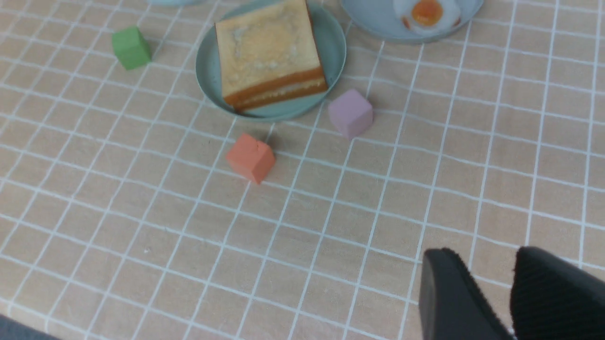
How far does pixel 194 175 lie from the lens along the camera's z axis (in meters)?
0.49

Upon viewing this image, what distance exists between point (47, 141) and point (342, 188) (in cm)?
37.3

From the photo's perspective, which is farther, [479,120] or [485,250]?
[479,120]

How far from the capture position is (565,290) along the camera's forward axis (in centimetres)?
9.6

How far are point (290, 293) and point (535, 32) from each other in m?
0.42

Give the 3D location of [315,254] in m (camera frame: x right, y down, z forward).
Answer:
(0.004, 0.077, 0.431)

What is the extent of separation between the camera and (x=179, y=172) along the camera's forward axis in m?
0.49

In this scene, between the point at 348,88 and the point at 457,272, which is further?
the point at 348,88

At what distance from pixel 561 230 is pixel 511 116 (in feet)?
0.44

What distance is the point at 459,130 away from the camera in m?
0.47

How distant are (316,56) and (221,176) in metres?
0.17

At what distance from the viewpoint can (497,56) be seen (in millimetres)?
506

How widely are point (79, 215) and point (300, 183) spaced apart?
252 millimetres

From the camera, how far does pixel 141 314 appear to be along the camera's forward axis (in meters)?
0.43

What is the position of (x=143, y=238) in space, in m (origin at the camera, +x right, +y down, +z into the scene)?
(-0.180, 0.065, 0.461)

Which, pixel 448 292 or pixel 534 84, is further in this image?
pixel 534 84

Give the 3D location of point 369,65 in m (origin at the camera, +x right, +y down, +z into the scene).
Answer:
(0.071, -0.136, 0.520)

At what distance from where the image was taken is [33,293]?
1.475 feet

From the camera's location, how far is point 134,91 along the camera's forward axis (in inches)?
21.69

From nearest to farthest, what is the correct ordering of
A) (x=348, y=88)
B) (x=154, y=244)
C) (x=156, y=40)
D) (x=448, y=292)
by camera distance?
(x=448, y=292), (x=154, y=244), (x=348, y=88), (x=156, y=40)

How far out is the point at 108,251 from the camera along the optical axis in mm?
460

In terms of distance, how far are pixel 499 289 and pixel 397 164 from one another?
15.7 centimetres

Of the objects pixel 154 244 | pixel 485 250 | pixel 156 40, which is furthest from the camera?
pixel 156 40
